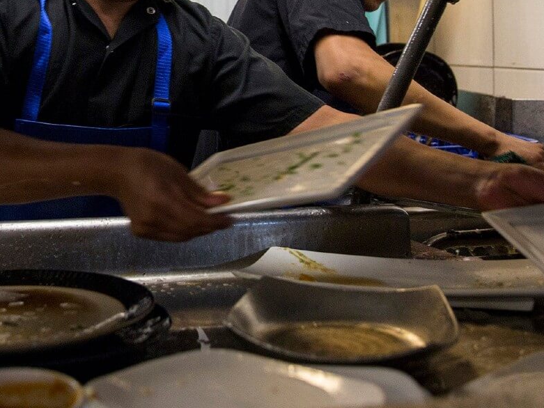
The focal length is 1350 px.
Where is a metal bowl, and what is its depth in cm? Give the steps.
Position in the image: (343, 322)
Opposite edges: (226, 318), (456, 325)
Apparent span = sqrt((456 - 226)**2 + (325 - 318)**2) = 230 px
True span ~ 23.7 cm
Depth = focal length * true span / apparent span = 1350 * 23.7 / 230 = 139.1 cm
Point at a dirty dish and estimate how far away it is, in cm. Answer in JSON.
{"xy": [405, 274], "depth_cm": 158.7}
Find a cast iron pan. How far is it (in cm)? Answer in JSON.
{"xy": [60, 354], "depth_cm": 125.6}
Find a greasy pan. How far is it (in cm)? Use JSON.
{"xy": [42, 278], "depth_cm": 149.8}
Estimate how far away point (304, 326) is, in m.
1.390
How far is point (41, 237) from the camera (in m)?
1.670
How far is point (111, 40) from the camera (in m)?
1.972
